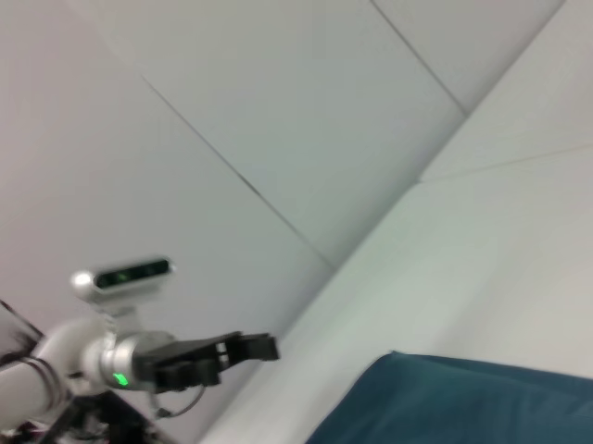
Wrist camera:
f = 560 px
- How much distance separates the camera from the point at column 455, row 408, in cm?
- 46.3cm from the camera.
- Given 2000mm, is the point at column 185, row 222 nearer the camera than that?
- Yep.
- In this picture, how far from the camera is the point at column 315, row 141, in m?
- The camera is 1.033m from the point at column 315, row 141.
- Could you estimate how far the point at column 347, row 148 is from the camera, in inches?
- 41.3in or so.
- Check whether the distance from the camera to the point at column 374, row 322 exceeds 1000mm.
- Nope.
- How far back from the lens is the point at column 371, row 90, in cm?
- 106.1cm from the camera.
